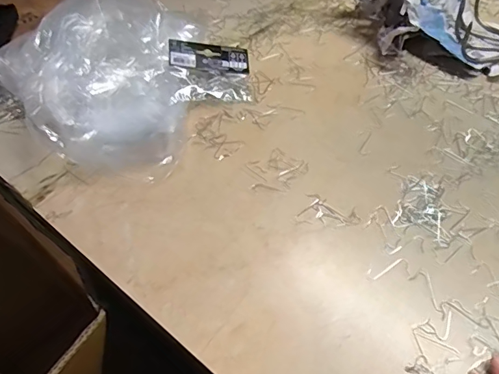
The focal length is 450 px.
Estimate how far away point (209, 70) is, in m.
0.542
